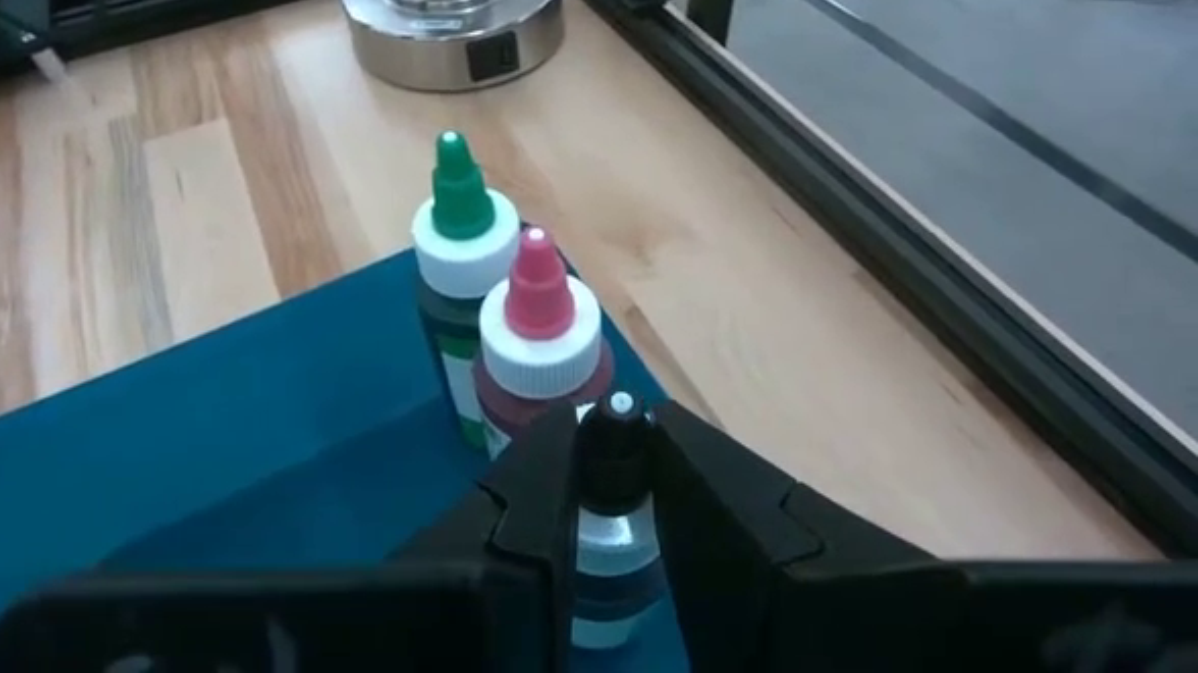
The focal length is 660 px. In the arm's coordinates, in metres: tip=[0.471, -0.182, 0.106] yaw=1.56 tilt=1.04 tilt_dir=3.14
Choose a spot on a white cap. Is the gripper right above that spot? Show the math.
White cap: pixel (618, 539)
Going straight down, the gripper lands at: (611, 422)
Offset right in the picture ≈ 0.001 m
Offset up in the picture ≈ -0.016 m
Picture right, in the arm's axes = (cos(yaw), sin(yaw)) = (cos(1.56), sin(1.56)) = (0.011, 1.000)
Picture up, in the arm's axes = (-sin(yaw), cos(yaw)) = (-1.000, 0.011)
Move = offset right · picture right + offset up · picture up = 0.001 · (0.011, 1.000) + (-0.016) · (-1.000, 0.011) = (0.016, 0.001) m
Goal = tip + move = (0.471, -0.182) + (0.016, 0.001) = (0.487, -0.181) m
Distance to move = √(0.016² + 0.001²) = 0.016 m
Lined up (within 0.02 m)? 0.016 < 0.02, so yes
